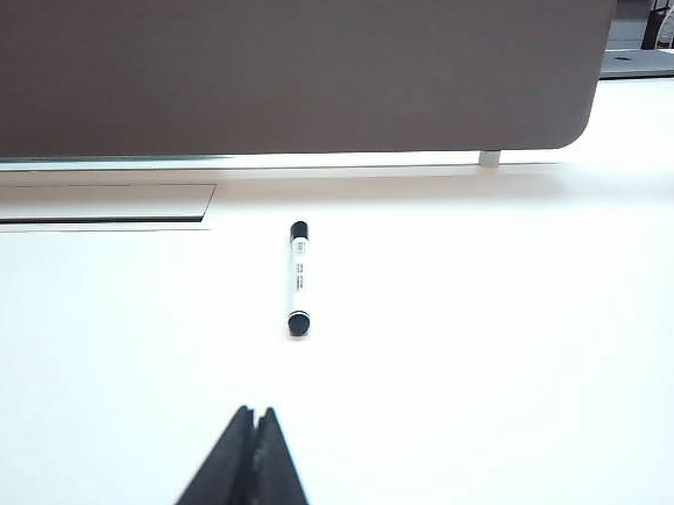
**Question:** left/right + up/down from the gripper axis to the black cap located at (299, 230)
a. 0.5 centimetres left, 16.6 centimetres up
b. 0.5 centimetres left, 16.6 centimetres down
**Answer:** b.

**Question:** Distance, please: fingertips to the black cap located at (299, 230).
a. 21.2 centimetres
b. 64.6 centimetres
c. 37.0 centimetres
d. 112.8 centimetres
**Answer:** c.

